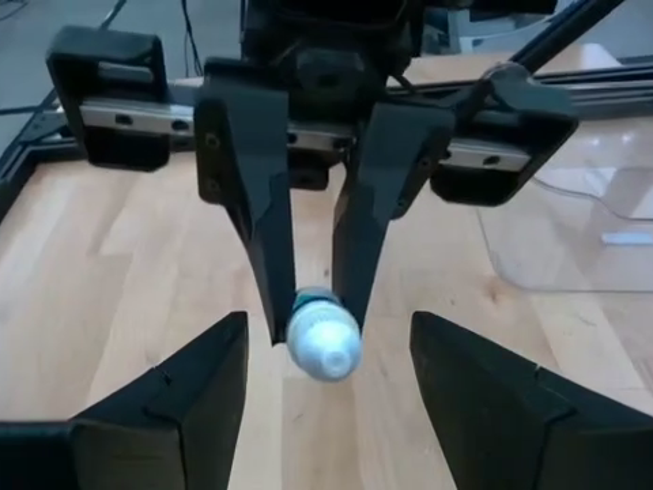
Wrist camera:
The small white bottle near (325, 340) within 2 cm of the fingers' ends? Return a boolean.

True

